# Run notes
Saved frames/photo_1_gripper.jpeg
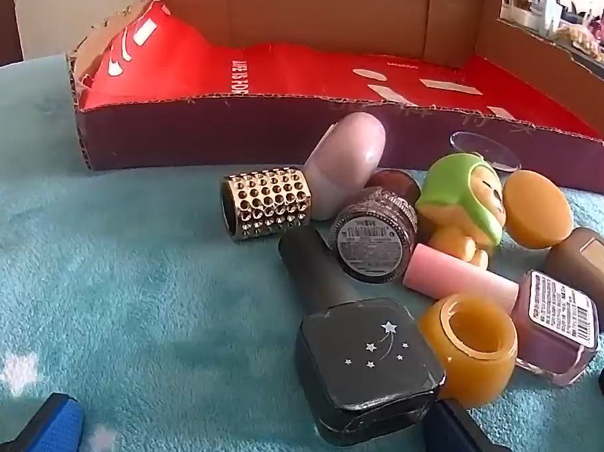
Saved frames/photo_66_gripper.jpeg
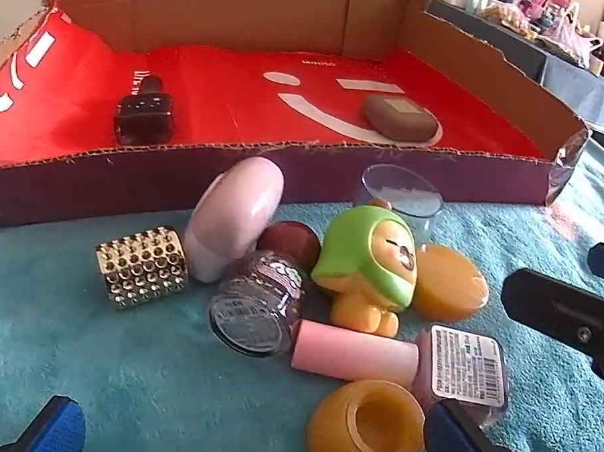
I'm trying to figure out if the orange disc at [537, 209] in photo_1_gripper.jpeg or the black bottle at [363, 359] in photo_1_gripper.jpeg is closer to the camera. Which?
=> the black bottle
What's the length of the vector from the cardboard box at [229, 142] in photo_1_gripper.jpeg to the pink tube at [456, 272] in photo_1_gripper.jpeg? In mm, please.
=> 120 mm
